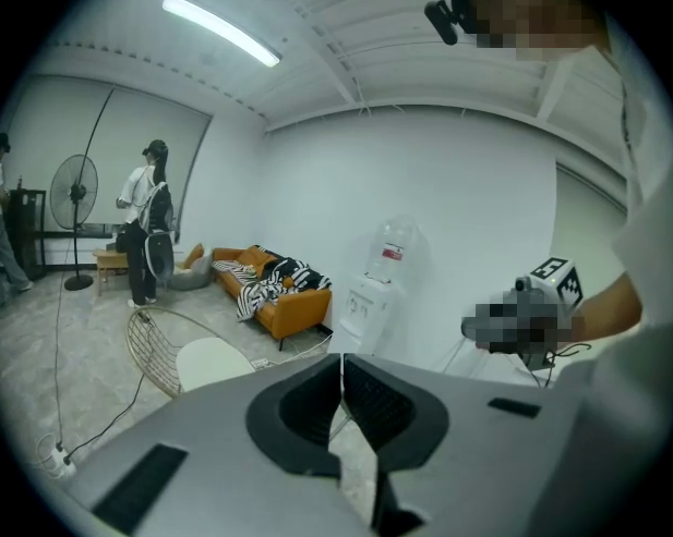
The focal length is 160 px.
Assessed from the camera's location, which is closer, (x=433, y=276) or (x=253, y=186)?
(x=433, y=276)

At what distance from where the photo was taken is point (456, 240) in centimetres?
120.7

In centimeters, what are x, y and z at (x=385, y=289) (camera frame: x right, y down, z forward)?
(36.4, 15.4, 118.9)

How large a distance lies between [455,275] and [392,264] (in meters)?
0.583

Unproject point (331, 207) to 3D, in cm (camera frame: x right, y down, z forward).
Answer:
(-6.6, -72.6, 189.4)

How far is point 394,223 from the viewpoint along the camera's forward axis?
1172 mm

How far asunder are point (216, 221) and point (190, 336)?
2.186m

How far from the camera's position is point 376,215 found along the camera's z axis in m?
1.597

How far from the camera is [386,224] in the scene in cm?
119.7

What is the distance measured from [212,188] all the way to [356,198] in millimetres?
2523

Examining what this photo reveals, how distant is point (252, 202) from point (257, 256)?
1351mm

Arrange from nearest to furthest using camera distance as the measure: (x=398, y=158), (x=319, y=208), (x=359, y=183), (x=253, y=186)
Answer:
1. (x=398, y=158)
2. (x=359, y=183)
3. (x=319, y=208)
4. (x=253, y=186)

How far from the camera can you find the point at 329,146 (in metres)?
1.925

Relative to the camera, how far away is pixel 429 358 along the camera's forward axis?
1.293 meters

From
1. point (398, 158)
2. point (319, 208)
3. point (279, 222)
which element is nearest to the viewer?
point (398, 158)

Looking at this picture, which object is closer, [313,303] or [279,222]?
[313,303]

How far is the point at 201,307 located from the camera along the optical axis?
157.4 centimetres

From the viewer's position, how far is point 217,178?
91.80 inches

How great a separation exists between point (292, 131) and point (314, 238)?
210.5cm

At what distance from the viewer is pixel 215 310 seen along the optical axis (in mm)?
1626

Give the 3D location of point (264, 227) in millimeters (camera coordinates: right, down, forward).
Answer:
(-1205, -697, 2609)

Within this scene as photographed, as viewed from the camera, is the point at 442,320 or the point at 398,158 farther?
the point at 398,158

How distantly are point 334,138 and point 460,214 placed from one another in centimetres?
182.3
